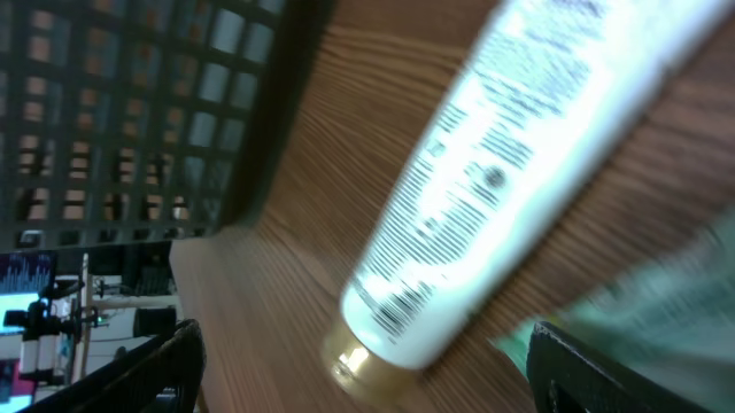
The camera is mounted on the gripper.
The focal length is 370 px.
Distance from the surface at (430, 283) to the surface at (643, 210) (centimetres)?
Answer: About 7.6 cm.
camera to the surface at (643, 210) distance pls
I need it in centimetres.
Answer: About 12.3 cm.
Quick check: how far is the surface at (505, 174) from the surface at (512, 53) (centimetres)?
Answer: About 4.5 cm.
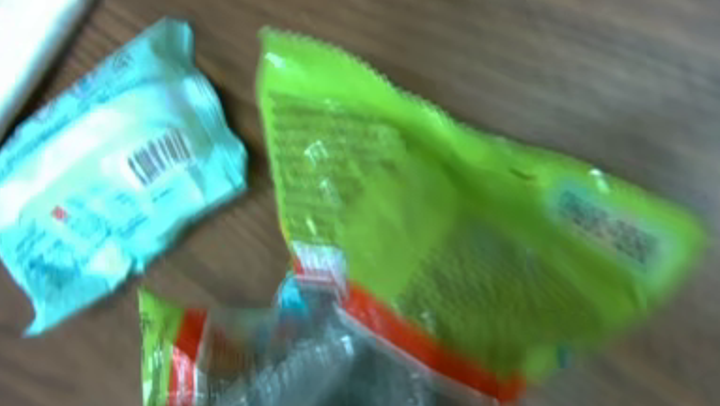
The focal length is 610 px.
Distance from the surface at (594, 220) to the surface at (85, 85) (centimetres)?
Answer: About 19.5 cm.
camera to the surface at (85, 85) distance pls
I need it in centimetres.
Answer: About 24.4 cm.
Quick check: how far is the surface at (474, 104) from the surface at (170, 388) (centimetres)?
Answer: About 13.8 cm.
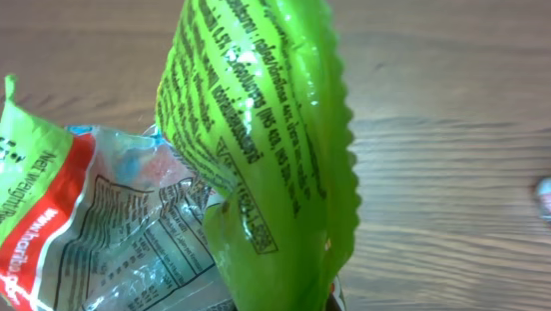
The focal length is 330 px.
Distance from the surface at (387, 184) to the surface at (501, 57) (centimetres)?
Answer: About 18.8 cm.
camera to the surface at (403, 288) distance pls
I need it in centimetres.
Answer: About 31.9 cm.
Quick check: how far is the surface at (447, 104) from the surface at (120, 69) (centimetres)?
Answer: About 38.3 cm.
